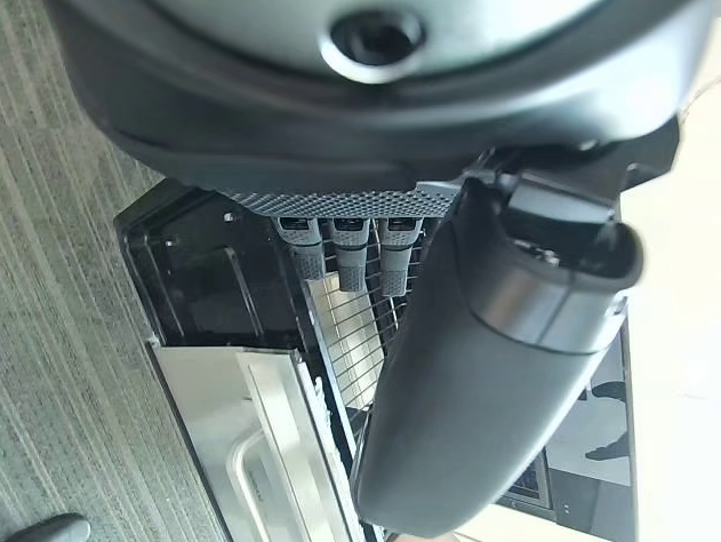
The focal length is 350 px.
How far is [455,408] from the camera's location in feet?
0.215

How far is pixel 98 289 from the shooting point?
2.099 feet

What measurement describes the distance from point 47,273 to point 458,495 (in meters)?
0.745

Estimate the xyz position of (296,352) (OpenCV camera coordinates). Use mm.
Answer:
(-47, 60, 253)

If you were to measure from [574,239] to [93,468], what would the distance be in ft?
2.770

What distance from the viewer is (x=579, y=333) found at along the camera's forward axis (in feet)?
0.178

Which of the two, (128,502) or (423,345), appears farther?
(128,502)

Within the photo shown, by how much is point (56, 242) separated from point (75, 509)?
46.1 cm

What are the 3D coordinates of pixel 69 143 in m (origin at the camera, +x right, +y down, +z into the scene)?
(-0.494, -0.216, 0.617)

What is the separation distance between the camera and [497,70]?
0.046 meters

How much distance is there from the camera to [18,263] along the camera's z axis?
1.860 feet

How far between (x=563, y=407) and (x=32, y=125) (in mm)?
813

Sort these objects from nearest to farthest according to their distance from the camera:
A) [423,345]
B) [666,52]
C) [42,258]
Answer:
[666,52] → [423,345] → [42,258]

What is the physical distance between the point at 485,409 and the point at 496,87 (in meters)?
0.054

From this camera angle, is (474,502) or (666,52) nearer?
(666,52)

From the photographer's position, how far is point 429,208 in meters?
0.096

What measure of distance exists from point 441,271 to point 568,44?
0.122 ft

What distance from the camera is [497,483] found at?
0.070 metres

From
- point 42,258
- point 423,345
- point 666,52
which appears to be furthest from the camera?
point 42,258

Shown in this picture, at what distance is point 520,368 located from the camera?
0.193ft

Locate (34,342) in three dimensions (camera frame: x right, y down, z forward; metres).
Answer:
(-0.525, 0.116, 0.577)

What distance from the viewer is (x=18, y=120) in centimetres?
57.3
